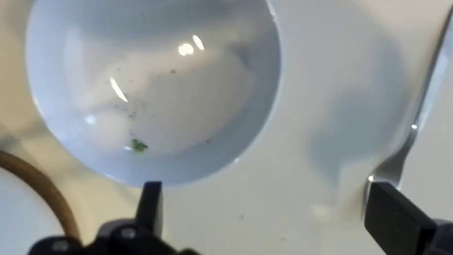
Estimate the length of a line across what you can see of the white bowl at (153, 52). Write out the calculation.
True size ≈ 18.0 cm
Edge pixels: (28, 75), (279, 75)
Size in the image = 279 - 28 = 251 px
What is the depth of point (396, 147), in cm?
32.6
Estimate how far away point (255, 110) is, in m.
0.294
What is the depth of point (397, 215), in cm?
13.5
